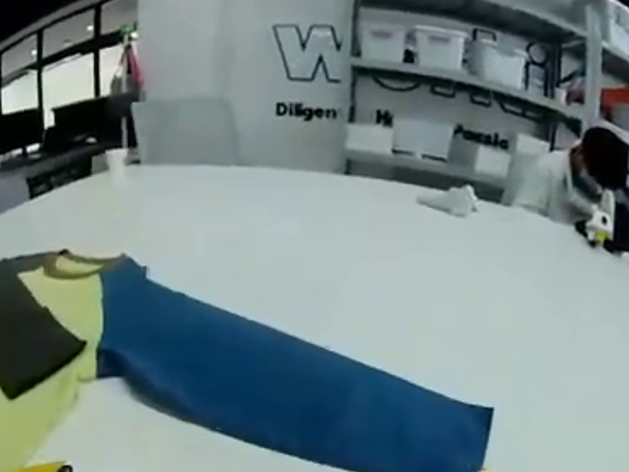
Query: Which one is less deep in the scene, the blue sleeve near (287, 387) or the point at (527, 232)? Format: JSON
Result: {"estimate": "blue sleeve near (287, 387)"}
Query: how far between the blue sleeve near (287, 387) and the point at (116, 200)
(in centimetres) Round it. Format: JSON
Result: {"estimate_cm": 67}
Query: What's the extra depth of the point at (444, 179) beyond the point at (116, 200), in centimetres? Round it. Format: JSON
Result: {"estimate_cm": 172}
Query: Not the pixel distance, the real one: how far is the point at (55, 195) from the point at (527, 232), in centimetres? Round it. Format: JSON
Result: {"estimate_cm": 120}
